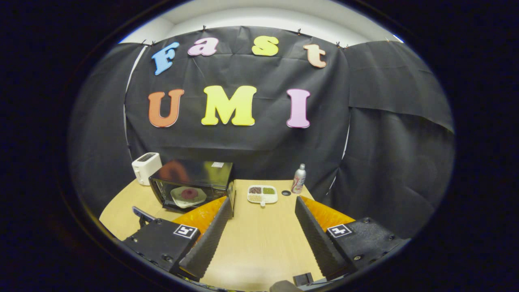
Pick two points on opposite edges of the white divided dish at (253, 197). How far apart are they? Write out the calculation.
Actual size ≈ 15.4 cm
Edge pixels: (247, 194), (277, 194)
Apparent size = 277 - 247 = 30 px
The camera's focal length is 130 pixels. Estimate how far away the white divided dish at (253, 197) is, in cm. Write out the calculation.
Depth = focal length * actual size / apparent size = 130 * 15.4 / 30 = 66.7 cm
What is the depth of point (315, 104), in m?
0.786
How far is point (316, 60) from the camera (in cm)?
68.6
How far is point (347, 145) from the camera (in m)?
0.844
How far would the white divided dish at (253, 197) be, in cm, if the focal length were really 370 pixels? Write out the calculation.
Depth = focal length * actual size / apparent size = 370 * 15.4 / 30 = 189.9 cm
